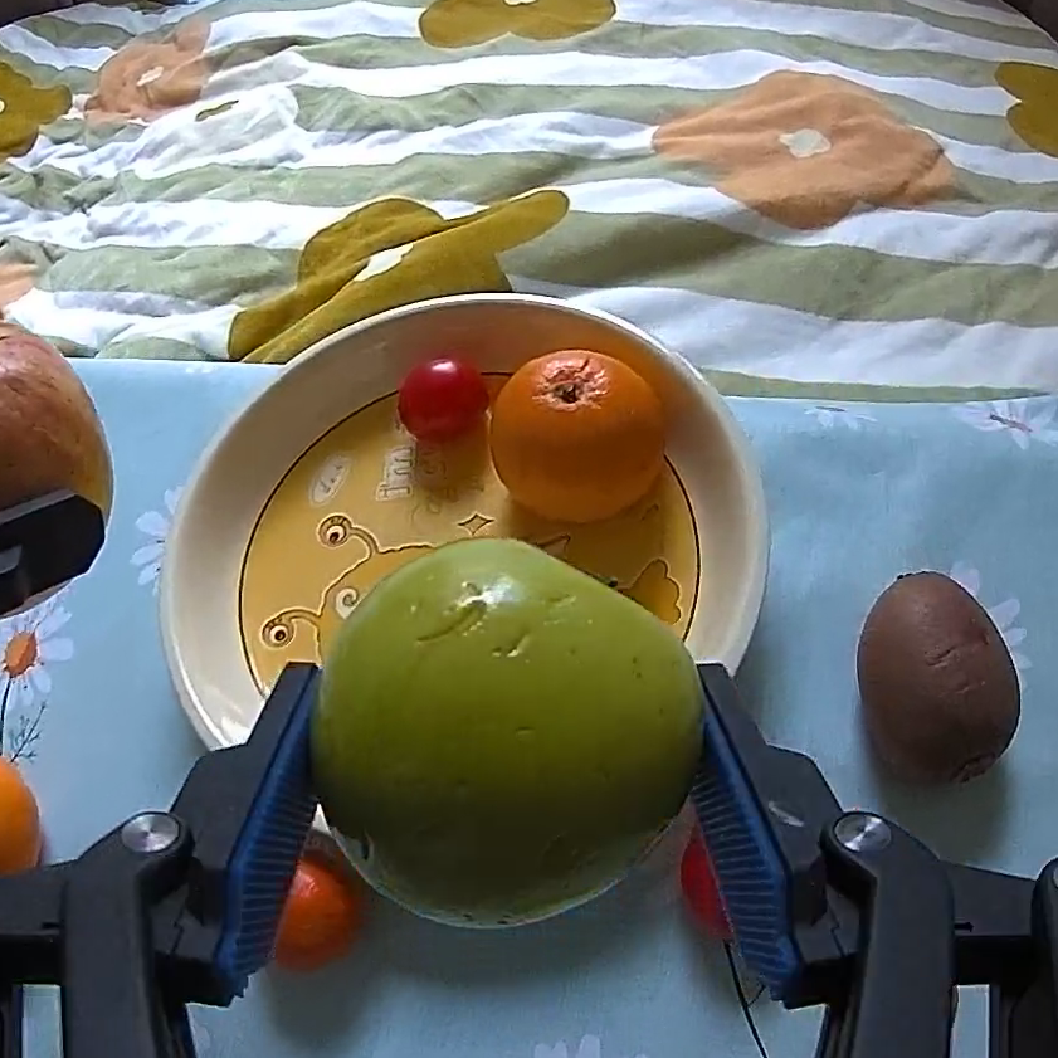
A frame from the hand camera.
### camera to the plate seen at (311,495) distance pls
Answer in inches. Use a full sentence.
The plate seen at (311,495) sits 11.4 inches from the camera.

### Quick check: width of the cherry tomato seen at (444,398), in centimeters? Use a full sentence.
The width across the cherry tomato seen at (444,398) works out to 3.3 centimeters.

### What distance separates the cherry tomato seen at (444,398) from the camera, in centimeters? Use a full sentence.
Looking through the camera, the cherry tomato seen at (444,398) is about 27.7 centimeters away.

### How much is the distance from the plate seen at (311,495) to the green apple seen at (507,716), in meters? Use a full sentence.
Going straight from the plate seen at (311,495) to the green apple seen at (507,716) covers 0.216 meters.

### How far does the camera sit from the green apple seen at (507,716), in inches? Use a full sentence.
From where the picture was taken, the green apple seen at (507,716) is about 3.5 inches away.

